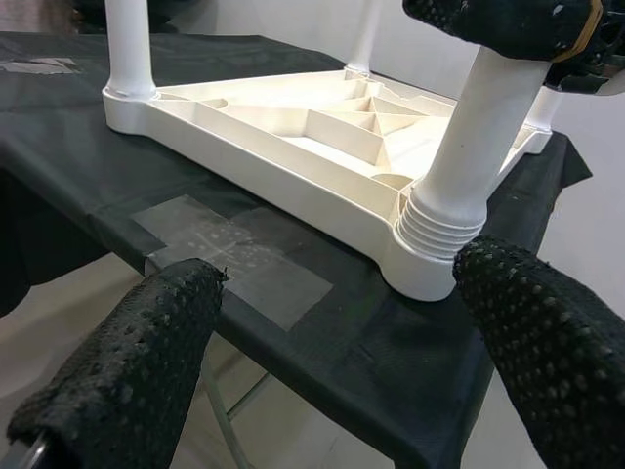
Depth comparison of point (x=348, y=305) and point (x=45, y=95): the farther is point (x=45, y=95).
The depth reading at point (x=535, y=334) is 7 centimetres.
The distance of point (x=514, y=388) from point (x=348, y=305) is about 17 centimetres.
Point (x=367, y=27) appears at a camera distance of 68 centimetres.
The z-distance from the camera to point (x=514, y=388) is 8 centimetres.
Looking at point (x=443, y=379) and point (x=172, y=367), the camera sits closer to point (x=172, y=367).
